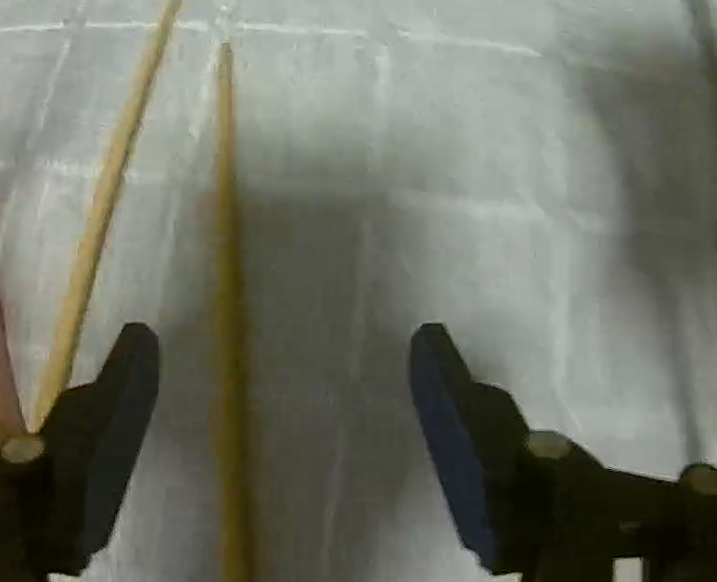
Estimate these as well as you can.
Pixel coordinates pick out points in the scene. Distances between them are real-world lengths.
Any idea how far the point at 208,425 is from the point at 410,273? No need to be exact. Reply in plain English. Approximately 3 inches.
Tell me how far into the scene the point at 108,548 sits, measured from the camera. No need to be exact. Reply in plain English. Its depth is about 7 inches.
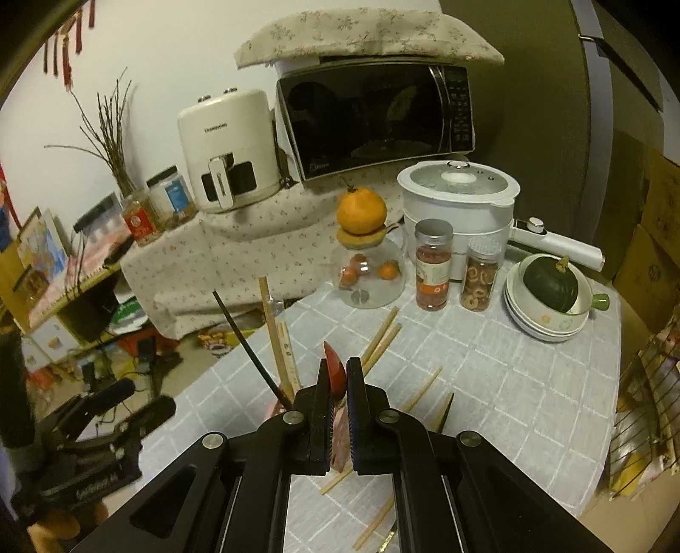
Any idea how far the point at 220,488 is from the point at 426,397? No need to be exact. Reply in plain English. Approximately 12 inches.
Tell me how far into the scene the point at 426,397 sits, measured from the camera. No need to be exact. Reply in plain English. Its depth is about 13 inches.
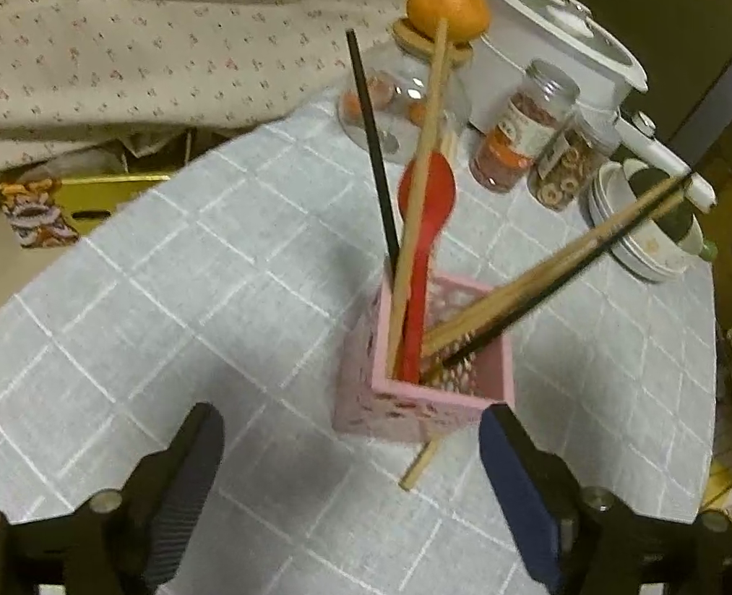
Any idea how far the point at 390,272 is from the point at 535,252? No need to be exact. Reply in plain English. Approximately 10 inches.
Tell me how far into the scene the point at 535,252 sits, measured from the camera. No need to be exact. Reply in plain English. Its depth is about 17 inches.
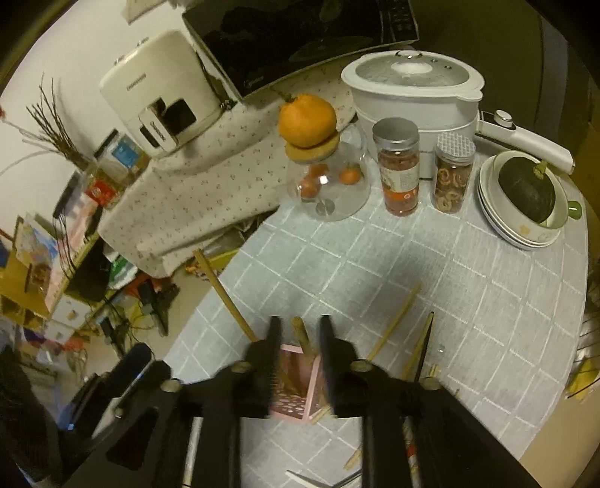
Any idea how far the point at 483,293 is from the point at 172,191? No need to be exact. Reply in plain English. Approximately 26 inches.
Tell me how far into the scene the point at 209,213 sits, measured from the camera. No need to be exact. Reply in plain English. Its depth is about 23 inches.
